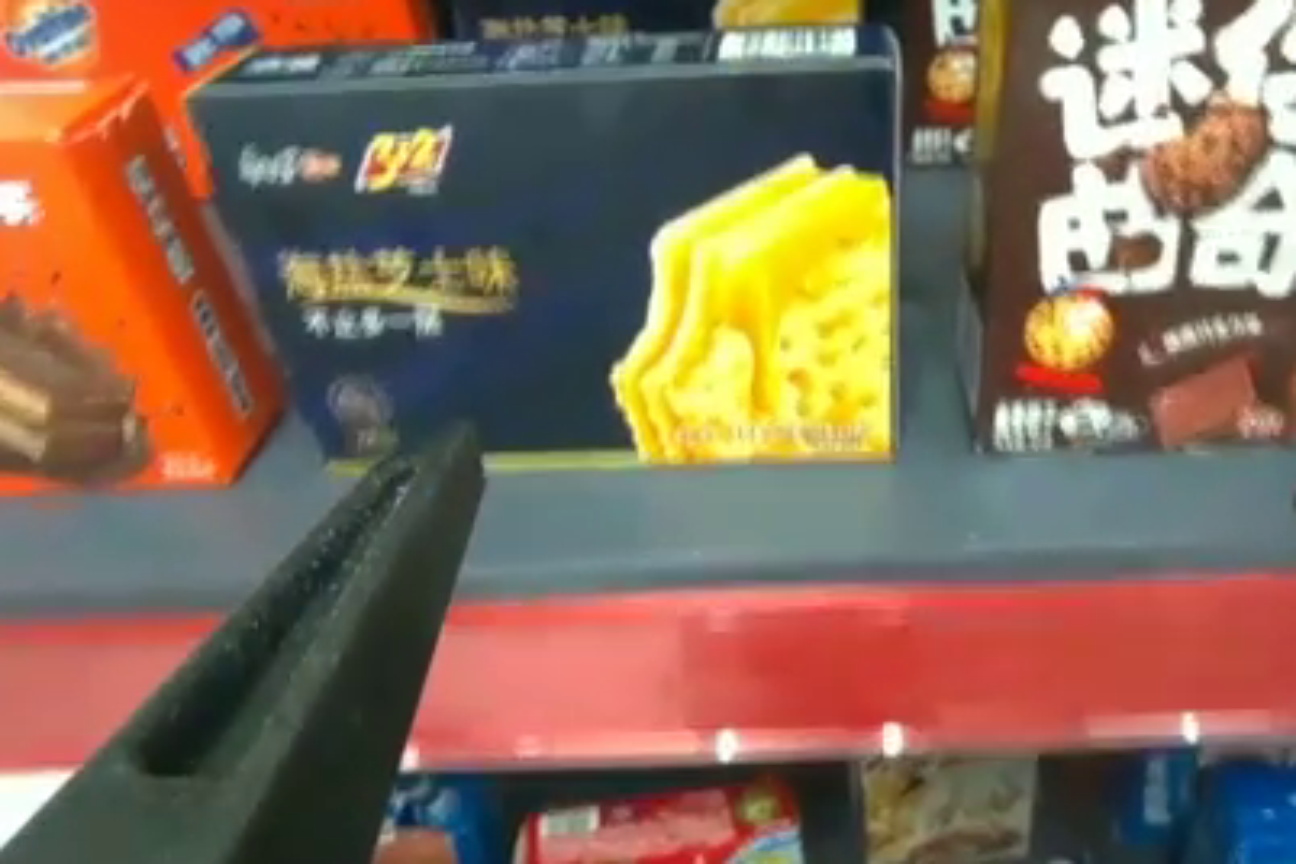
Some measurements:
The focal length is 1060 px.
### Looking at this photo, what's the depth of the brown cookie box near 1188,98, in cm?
22.9

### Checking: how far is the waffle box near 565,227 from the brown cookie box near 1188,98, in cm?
14.3

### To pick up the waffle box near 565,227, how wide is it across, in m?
0.109

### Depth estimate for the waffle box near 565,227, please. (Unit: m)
0.251

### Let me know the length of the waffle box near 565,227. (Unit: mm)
160

